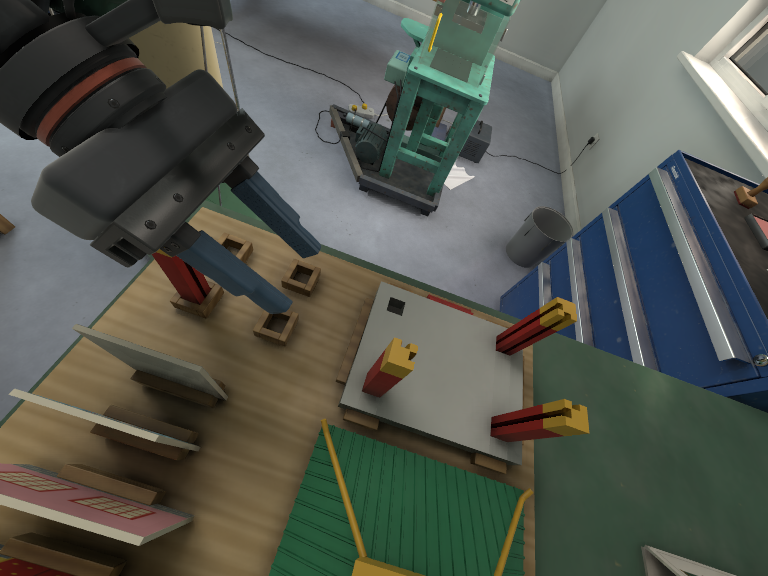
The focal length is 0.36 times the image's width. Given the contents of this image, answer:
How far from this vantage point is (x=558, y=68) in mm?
3189

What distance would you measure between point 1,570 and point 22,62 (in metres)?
0.317

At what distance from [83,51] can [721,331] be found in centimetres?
88.8

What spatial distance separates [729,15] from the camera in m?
1.394

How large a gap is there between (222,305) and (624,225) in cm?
111.5

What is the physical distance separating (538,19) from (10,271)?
4.269 meters

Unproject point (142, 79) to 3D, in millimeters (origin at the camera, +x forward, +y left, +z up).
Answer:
(143, 116, 100)

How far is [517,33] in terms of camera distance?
3.052 m

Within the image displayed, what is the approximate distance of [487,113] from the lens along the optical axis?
256.3cm

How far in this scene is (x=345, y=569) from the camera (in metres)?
0.237

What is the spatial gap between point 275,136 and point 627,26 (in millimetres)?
2699

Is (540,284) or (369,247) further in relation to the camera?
(369,247)

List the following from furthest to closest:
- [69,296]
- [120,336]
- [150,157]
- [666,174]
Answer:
[69,296], [666,174], [120,336], [150,157]

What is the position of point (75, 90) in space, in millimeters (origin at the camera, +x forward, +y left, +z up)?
(127, 131, 84)

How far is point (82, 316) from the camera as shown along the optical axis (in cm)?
105.6

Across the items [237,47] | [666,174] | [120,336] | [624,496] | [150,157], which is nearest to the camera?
[150,157]

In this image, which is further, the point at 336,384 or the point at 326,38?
the point at 326,38

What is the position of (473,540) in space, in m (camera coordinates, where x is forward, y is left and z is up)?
(0.276, -0.083, -0.233)

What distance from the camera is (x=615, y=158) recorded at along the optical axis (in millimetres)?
1810

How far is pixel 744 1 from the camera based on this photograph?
1344mm

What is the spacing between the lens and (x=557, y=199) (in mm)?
2163

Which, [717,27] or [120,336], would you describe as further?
[717,27]

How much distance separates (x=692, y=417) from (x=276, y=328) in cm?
66.5
